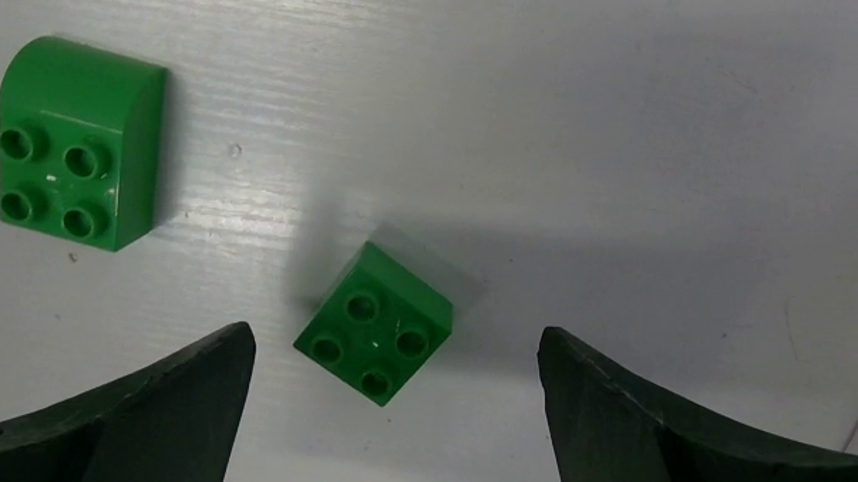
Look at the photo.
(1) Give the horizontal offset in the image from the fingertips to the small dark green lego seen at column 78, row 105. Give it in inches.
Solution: left by 3.0
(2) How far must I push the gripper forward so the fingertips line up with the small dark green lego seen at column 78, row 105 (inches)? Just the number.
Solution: 1.3
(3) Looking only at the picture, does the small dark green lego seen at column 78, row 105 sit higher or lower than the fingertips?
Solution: higher
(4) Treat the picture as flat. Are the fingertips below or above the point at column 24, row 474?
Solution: above
